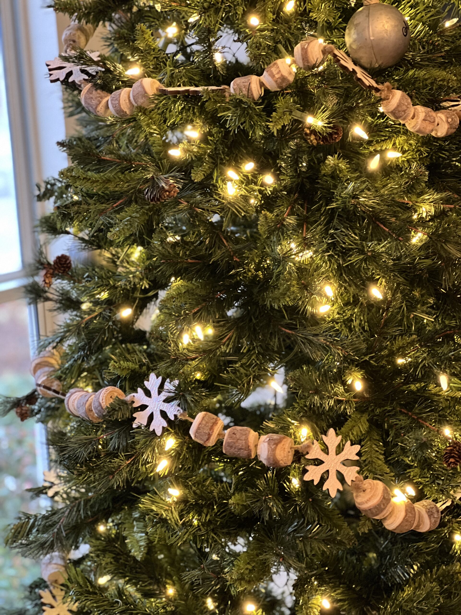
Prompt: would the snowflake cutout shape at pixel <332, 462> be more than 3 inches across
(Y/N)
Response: N

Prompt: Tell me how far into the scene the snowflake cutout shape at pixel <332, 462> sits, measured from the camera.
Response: 37 inches

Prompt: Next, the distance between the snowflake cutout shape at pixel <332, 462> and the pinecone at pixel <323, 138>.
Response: 14 inches

